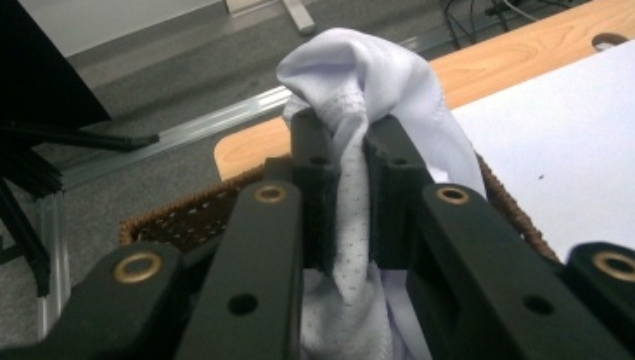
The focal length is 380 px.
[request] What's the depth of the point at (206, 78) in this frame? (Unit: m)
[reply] 1.449 m
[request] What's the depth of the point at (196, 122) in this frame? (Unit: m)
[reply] 1.341 m
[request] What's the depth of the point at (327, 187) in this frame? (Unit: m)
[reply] 0.084 m
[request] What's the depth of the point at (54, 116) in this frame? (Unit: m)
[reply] 1.110 m
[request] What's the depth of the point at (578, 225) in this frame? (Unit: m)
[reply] 0.362 m
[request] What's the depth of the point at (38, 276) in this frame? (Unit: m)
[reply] 1.052 m
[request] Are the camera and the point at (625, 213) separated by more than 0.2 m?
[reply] yes
